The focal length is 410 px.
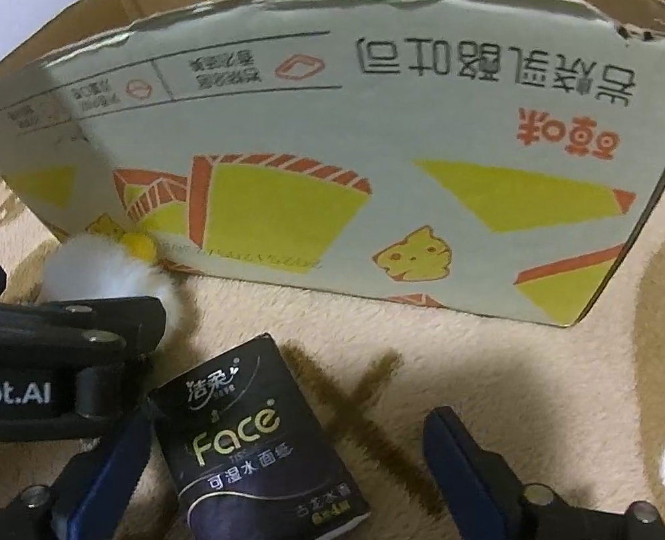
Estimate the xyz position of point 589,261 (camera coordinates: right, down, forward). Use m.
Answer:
(0.075, -0.004, 0.103)

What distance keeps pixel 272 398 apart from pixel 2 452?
13.1 centimetres

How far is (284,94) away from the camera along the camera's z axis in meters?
0.08

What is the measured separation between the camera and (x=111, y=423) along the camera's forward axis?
6.6cm

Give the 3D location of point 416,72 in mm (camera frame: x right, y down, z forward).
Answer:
(17, -39, 73)

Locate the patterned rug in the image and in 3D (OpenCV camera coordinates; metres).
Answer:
(588, 393), at (0.089, 0.039, 0.116)

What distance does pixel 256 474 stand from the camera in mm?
97

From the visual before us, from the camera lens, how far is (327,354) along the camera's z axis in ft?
0.46

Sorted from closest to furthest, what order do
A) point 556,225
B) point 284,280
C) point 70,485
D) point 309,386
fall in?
point 70,485, point 556,225, point 309,386, point 284,280

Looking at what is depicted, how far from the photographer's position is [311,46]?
0.237 ft

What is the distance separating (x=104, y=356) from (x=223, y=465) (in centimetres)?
5.3

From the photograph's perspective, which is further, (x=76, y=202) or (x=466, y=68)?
(x=76, y=202)

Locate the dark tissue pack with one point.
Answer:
(265,460)

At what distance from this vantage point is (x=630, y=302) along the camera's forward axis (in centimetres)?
13.2

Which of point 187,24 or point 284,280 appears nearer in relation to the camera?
point 187,24

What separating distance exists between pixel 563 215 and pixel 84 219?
173 mm

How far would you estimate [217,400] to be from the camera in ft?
0.37

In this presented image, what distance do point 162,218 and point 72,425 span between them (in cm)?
8.9

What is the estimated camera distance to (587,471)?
0.331 feet
